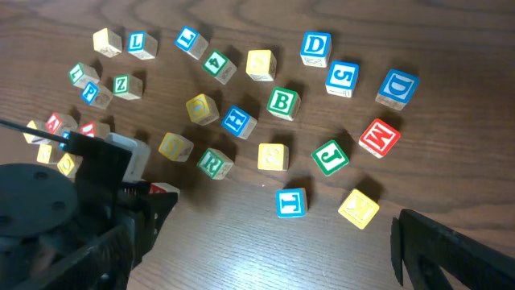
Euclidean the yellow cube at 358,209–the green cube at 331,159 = 6 cm
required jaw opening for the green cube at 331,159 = 3 cm
